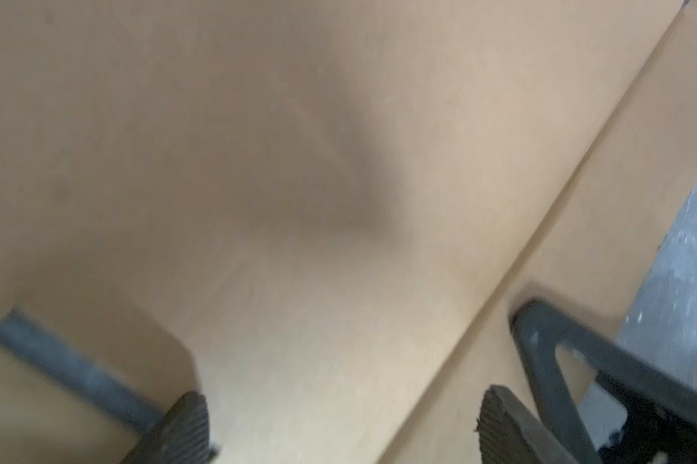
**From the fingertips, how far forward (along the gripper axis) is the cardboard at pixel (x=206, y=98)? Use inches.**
1.2

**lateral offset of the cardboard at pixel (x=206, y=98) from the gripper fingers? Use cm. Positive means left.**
+3.0

